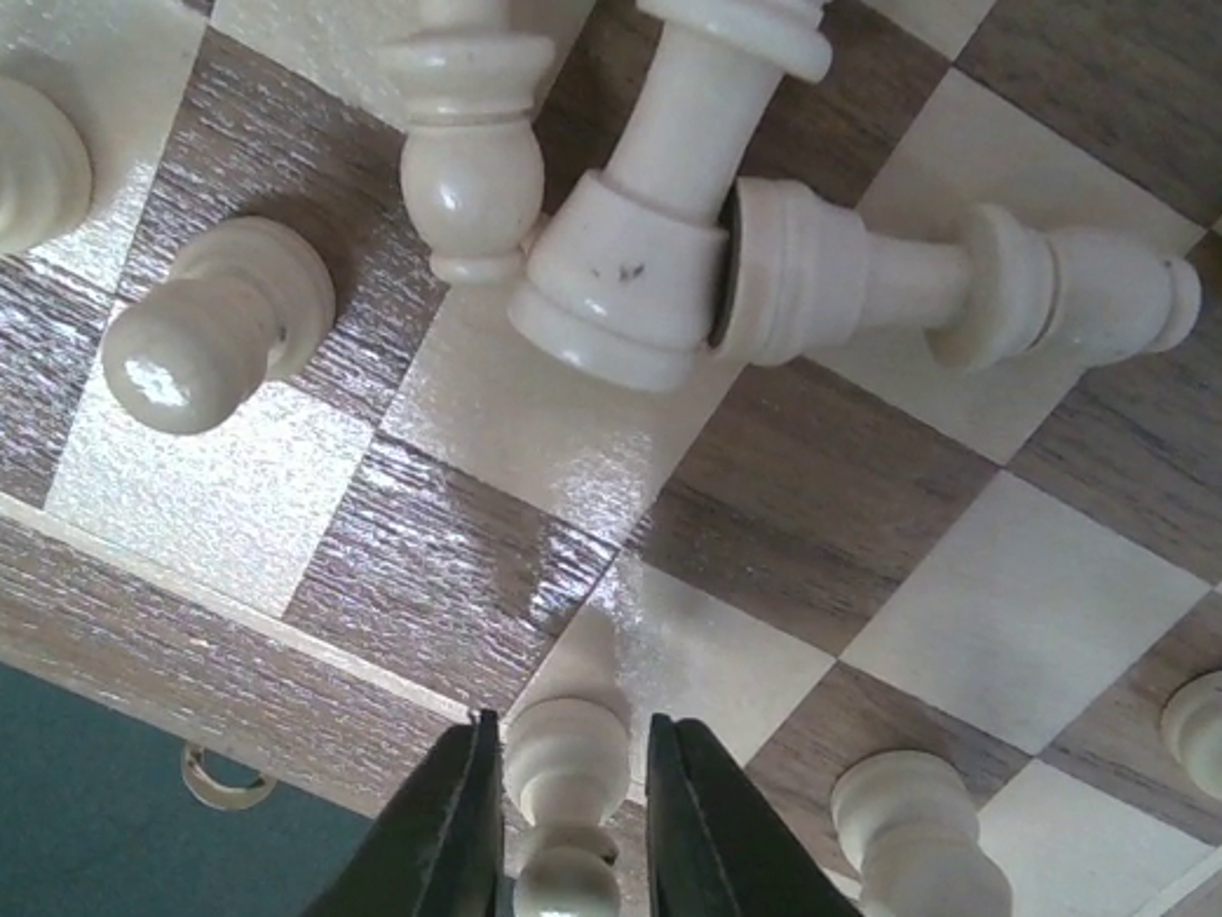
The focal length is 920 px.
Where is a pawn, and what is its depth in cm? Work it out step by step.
Position in the image: (238, 317)
Endpoints: (167, 277), (268, 378)
Apparent size = √((268 - 167)² + (378 - 277)²) = 143 px
Physical size ≈ 1.2 cm
Depth = focal length × physical size / apparent size = 920 × 1.2 / 143 = 7.7 cm
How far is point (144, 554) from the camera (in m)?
0.11
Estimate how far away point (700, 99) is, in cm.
7.2
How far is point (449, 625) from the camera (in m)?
0.11
